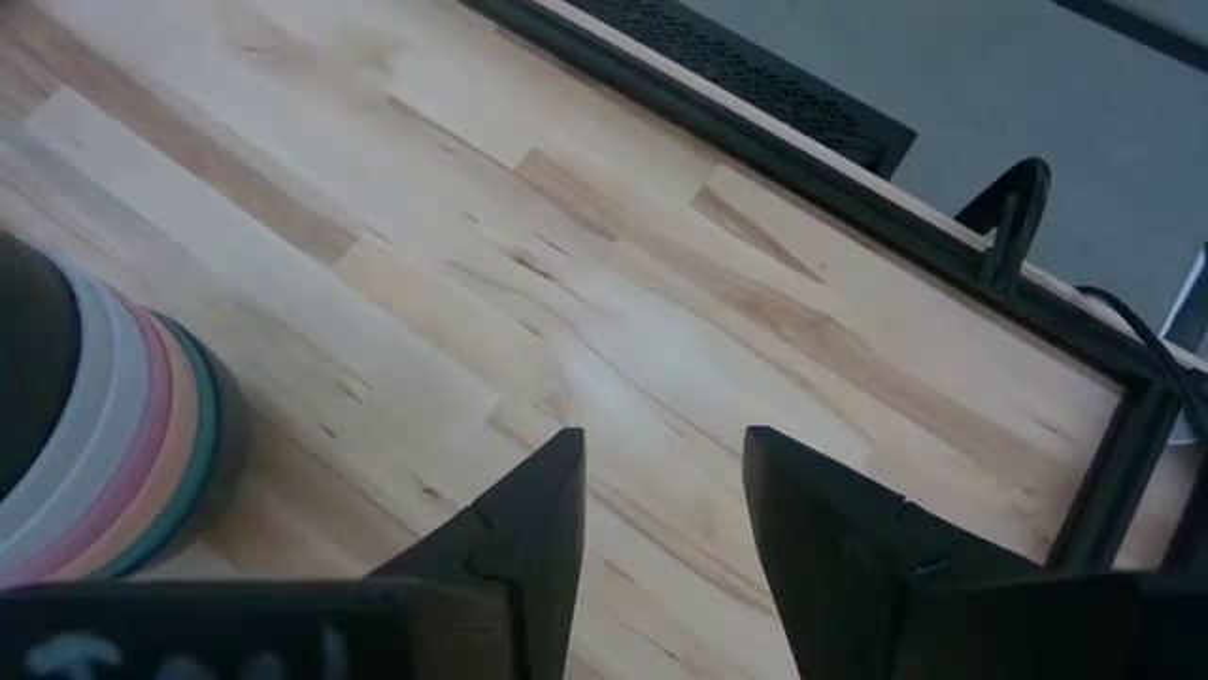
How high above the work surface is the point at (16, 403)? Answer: 17.2 centimeters
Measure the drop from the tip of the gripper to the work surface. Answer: 27.3 centimeters
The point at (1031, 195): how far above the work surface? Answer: 4.5 centimeters
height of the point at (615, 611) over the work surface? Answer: 0.0 centimeters
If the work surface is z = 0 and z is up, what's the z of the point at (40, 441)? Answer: 16.1 centimeters
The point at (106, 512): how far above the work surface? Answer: 12.1 centimeters
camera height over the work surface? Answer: 38.3 centimeters
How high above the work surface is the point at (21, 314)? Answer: 17.4 centimeters
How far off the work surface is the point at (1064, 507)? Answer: 0.0 centimeters
